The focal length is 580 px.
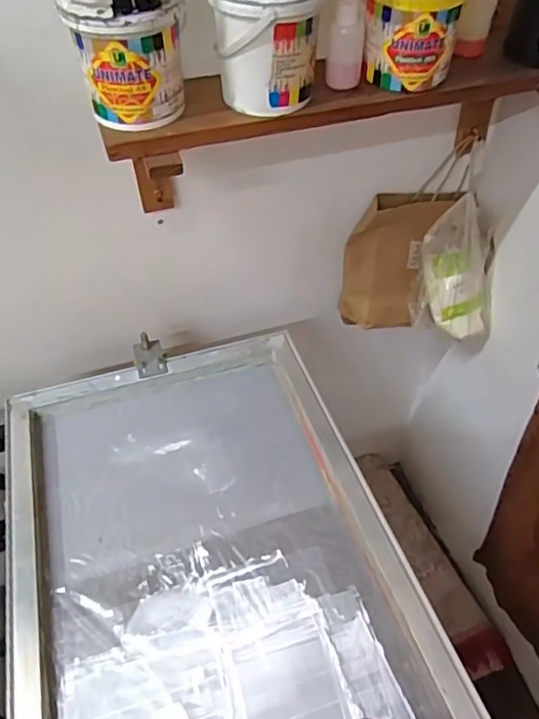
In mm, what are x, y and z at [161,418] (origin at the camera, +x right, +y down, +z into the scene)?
(-166, 91, 884)

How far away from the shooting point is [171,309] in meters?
1.04

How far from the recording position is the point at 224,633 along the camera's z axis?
66.2 centimetres

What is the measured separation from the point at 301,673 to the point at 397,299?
690 millimetres

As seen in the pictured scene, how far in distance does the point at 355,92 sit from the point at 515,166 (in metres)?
0.40

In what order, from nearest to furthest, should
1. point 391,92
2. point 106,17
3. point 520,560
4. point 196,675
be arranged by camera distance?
1. point 106,17
2. point 196,675
3. point 391,92
4. point 520,560

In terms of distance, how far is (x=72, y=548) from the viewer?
74.0 cm

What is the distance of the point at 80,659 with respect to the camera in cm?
64.6

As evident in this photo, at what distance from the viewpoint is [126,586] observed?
70.4 cm

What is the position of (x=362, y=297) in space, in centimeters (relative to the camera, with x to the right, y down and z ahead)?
(17.6, -11.8, 109.7)

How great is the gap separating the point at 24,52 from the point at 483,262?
31.78 inches

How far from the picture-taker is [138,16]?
56.0 cm

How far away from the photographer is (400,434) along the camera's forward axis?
1613 millimetres

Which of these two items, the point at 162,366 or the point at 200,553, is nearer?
the point at 200,553

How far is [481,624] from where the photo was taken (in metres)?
1.41

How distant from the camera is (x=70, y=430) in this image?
2.846 ft

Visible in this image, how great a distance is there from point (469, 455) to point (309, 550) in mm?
778

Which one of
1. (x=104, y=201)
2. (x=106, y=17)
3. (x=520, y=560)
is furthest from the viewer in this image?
(x=520, y=560)

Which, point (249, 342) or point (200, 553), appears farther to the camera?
point (249, 342)

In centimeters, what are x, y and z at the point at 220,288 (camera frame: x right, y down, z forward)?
(-9.2, -13.5, 109.3)

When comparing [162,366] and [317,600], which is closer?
[317,600]

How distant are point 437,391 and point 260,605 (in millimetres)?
892

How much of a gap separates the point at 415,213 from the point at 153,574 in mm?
751
